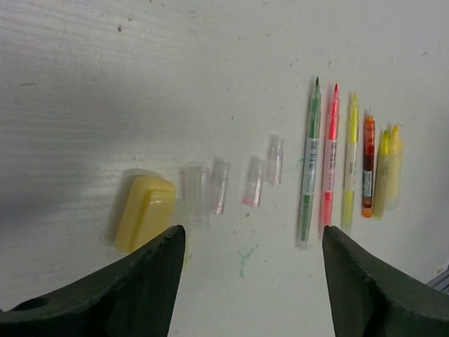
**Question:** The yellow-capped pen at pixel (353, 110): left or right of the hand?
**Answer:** right

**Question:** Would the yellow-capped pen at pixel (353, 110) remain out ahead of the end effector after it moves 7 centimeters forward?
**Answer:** yes

